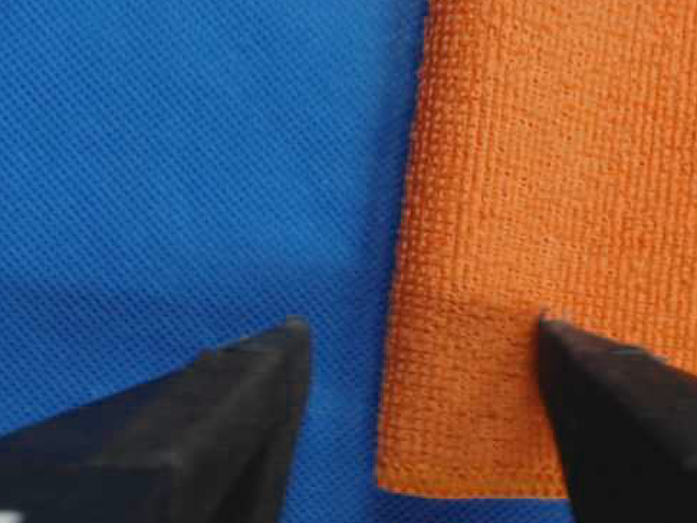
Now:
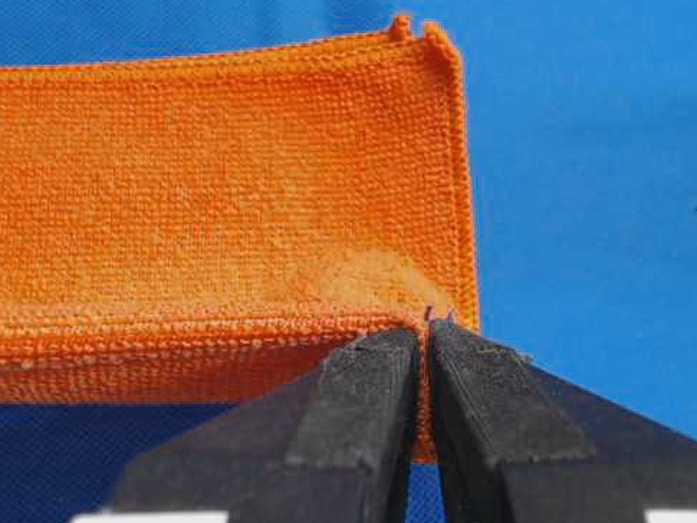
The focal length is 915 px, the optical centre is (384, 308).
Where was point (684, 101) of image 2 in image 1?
out of view
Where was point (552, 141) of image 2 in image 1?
out of view
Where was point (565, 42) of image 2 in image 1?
out of view
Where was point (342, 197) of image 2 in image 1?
out of view
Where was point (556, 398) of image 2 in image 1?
on the gripper
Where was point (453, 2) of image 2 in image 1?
out of view
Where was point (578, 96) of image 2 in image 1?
out of view
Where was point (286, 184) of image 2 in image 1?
out of view
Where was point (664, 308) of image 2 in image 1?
out of view
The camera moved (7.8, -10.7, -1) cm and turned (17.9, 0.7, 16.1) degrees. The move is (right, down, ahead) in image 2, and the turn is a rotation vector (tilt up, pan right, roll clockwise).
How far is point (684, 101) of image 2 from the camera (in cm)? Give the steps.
In image 1: out of view, so can't triangulate
Estimated depth ≈ 25.8 cm
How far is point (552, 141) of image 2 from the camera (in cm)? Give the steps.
In image 1: out of view, so can't triangulate
Estimated depth ≈ 25.1 cm
